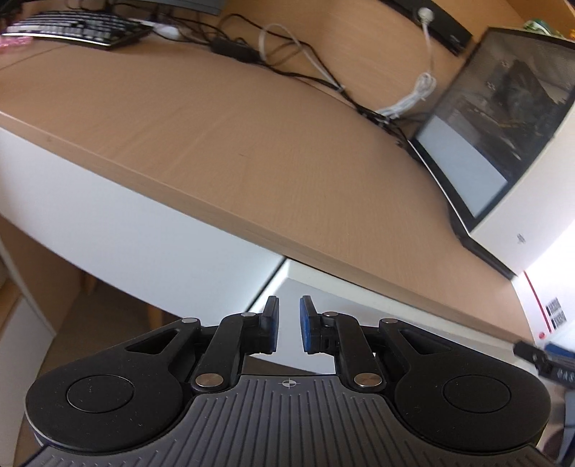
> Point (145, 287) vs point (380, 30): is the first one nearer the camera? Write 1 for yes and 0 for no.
1
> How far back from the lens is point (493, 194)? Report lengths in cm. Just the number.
28.3
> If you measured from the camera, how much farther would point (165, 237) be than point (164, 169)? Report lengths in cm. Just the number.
2.6
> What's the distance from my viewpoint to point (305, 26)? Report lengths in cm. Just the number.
40.4
